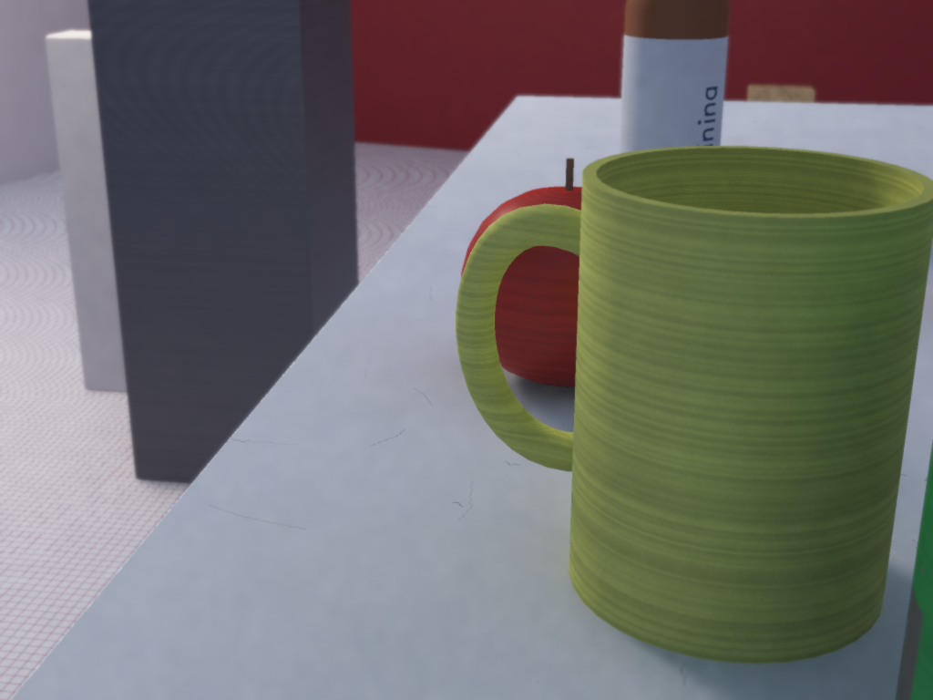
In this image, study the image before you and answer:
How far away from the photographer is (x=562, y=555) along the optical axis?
0.983ft

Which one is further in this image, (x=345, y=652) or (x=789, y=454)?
(x=345, y=652)

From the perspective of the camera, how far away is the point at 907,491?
1.093 feet

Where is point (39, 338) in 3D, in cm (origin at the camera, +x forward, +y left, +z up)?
(237.0, 83.8, 2.2)

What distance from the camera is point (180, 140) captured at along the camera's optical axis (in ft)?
5.215

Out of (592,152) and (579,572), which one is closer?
(579,572)

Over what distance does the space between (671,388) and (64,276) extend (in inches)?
106.94

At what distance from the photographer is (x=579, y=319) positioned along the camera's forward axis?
0.878 feet

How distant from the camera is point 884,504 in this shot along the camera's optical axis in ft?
0.844

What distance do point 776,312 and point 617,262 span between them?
3.4 cm

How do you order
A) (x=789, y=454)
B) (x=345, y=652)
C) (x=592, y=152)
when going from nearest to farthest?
(x=789, y=454), (x=345, y=652), (x=592, y=152)

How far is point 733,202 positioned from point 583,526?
88mm

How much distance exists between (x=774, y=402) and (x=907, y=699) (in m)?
0.060

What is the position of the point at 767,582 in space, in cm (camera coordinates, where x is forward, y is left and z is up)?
(25.0, -6.2, -4.8)

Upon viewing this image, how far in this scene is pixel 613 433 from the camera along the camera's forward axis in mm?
256

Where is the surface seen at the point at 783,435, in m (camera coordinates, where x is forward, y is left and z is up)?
(0.238, -0.063, -0.017)

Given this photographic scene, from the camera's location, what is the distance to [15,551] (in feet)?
5.179

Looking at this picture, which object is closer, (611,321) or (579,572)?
(611,321)

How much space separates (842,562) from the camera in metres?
0.253

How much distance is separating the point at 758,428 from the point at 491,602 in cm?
7.9

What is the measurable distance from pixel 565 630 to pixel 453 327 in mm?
210

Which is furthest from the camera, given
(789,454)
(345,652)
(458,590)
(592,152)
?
(592,152)

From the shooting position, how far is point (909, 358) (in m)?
0.249
